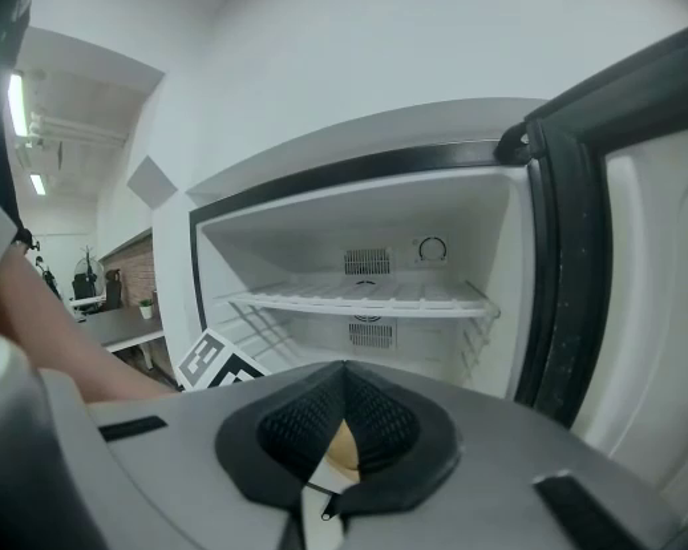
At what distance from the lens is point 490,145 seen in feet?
0.359

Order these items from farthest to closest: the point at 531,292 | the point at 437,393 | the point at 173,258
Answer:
the point at 173,258
the point at 531,292
the point at 437,393

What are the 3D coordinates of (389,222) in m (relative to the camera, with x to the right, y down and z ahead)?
(0.075, -0.085, 0.315)

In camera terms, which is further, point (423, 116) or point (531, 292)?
point (423, 116)

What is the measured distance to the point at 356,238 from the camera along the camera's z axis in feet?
1.244

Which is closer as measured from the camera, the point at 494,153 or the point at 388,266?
the point at 494,153

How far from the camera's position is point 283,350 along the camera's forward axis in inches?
16.50

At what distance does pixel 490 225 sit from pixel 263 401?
0.218 m

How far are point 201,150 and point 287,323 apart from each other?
77.5 centimetres

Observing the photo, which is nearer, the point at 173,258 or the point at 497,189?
the point at 497,189

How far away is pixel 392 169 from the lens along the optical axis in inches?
5.57

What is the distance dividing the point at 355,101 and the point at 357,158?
39.4cm

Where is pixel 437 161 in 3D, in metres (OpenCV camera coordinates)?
(0.069, -0.084, 0.127)

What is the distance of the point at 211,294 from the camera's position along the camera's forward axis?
0.274 metres

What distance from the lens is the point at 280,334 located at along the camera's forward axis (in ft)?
1.356

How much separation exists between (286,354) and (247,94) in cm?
82.1

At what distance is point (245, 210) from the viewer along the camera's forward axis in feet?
0.683

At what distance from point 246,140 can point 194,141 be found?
0.377 metres

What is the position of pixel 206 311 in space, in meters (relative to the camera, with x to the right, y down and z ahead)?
(-0.206, 0.056, 0.268)

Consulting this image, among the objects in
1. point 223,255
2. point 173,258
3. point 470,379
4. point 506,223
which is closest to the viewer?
point 506,223

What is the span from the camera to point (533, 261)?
105 millimetres

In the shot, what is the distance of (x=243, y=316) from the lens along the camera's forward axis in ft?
1.070

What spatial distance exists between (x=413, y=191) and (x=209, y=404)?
18.4 centimetres
